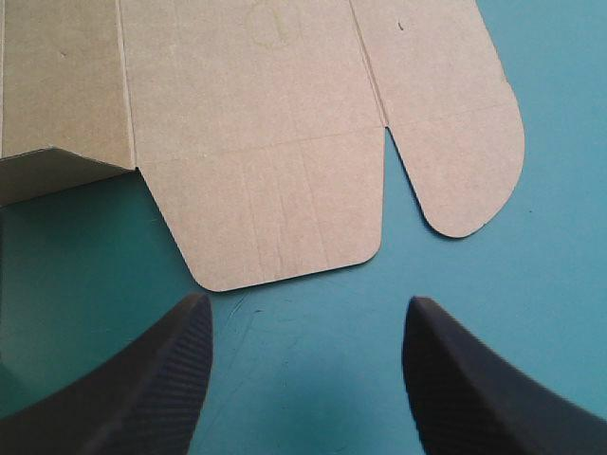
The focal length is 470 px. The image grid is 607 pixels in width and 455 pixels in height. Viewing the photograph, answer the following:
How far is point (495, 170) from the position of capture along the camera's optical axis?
13.28 inches

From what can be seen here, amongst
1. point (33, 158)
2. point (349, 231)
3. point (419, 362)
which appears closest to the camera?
point (419, 362)

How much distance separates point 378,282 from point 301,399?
0.088 meters

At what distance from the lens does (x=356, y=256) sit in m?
0.312

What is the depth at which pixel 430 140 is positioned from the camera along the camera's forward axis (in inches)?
13.68

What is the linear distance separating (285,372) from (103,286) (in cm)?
13.3

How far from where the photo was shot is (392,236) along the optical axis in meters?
0.322

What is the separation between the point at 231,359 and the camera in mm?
295

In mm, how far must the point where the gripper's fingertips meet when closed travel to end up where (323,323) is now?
185

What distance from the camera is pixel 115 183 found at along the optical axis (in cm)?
34.1

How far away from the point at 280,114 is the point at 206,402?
0.206 m

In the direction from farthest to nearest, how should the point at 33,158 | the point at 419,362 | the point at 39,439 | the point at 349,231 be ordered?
the point at 349,231 → the point at 33,158 → the point at 419,362 → the point at 39,439

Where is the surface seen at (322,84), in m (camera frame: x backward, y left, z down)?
(-0.368, -0.016, -0.095)

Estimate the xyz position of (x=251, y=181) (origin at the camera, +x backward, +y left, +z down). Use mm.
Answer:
(-332, 36, -17)

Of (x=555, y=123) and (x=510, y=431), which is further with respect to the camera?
(x=555, y=123)

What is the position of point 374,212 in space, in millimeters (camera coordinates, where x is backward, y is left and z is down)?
(-325, -50, 5)

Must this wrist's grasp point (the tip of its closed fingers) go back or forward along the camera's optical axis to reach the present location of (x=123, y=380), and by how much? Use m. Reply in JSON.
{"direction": "back", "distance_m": 0.044}

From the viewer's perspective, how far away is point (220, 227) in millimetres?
317

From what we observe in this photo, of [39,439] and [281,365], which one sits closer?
[39,439]

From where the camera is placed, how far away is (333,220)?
32.2cm

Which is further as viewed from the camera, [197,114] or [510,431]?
[197,114]

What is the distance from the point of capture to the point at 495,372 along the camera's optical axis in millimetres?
85

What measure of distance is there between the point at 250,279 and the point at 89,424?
24.0 centimetres

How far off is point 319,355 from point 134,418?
235 mm

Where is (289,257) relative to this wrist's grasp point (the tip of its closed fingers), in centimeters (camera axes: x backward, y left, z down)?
(-18.9, 1.0, 0.2)

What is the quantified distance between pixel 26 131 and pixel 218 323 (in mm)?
208

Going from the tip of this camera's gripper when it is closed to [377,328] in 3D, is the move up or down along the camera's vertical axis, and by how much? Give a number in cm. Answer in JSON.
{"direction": "down", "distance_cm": 4.6}
